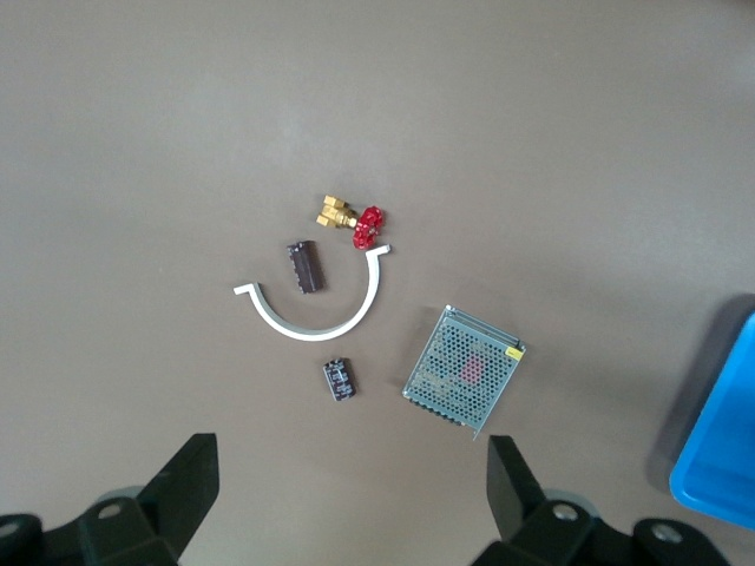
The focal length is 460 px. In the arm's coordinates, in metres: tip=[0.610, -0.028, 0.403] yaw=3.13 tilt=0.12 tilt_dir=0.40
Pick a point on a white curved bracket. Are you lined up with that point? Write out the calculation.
White curved bracket: at (297, 333)
Spot straight below the gripper: (409, 293)
Error right in the image ≈ -0.138 m
Error up in the image ≈ -0.048 m
Image right, in the arm's axes = (cos(yaw), sin(yaw)) = (cos(3.13), sin(3.13)) = (-1.000, 0.012)
Image up, in the arm's axes = (-sin(yaw), cos(yaw)) = (-0.012, -1.000)
Move = error right × image right + error up × image up = -0.138 × (-1.000, 0.012) + (-0.048) × (-0.012, -1.000) = (0.139, 0.046) m
Goal = tip + move = (0.610, -0.028) + (0.139, 0.046) = (0.749, 0.018) m
Length of the move = √(0.139² + 0.046²) = 0.146 m
Lined up (within 0.02 m)? 0.146 ≥ 0.02, so no
